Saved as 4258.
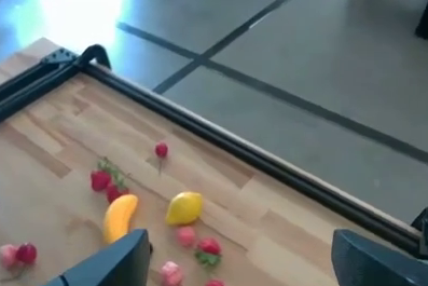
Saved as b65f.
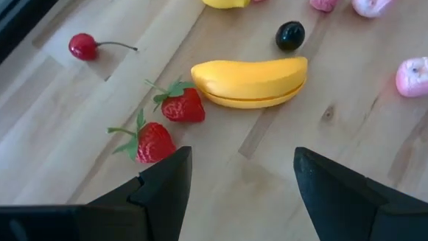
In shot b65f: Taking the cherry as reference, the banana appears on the right side in the photo.
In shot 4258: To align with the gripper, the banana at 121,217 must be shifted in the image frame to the right.
